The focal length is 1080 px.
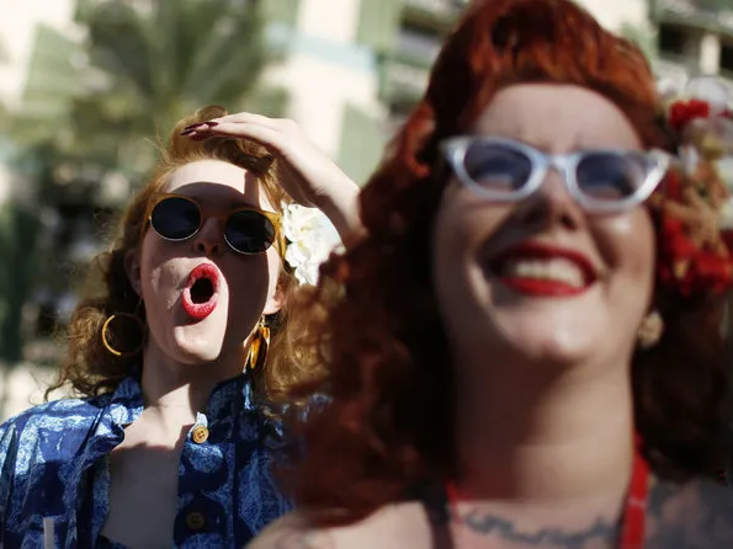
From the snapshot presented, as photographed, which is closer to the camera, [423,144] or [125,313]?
[423,144]

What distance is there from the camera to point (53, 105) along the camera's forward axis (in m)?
16.5

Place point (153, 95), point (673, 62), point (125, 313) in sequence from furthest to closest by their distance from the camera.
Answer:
1. point (673, 62)
2. point (153, 95)
3. point (125, 313)

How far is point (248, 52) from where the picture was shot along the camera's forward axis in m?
15.8

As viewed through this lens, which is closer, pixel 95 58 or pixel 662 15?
pixel 95 58

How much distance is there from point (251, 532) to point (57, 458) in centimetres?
51

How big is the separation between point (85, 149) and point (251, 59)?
8.94ft

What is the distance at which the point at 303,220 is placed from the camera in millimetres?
2471

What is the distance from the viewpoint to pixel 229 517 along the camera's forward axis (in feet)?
7.47

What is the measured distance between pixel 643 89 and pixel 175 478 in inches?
54.2

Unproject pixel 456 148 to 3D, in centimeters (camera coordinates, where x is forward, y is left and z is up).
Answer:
(137, -11, 16)

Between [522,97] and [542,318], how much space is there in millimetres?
300

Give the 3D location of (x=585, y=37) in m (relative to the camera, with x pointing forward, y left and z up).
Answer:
(1.43, -0.29, 0.31)

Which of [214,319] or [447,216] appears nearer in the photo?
[447,216]

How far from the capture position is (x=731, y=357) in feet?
4.83

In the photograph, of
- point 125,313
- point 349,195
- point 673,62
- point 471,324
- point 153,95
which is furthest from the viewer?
point 673,62

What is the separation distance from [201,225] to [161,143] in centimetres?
72

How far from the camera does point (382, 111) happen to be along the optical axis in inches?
758

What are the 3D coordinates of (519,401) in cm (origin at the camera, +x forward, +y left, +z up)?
(135, -19, -16)

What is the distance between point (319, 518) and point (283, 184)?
115cm

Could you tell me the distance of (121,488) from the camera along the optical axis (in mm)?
2344

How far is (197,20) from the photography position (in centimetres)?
1576

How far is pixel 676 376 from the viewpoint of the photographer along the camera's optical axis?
143 cm
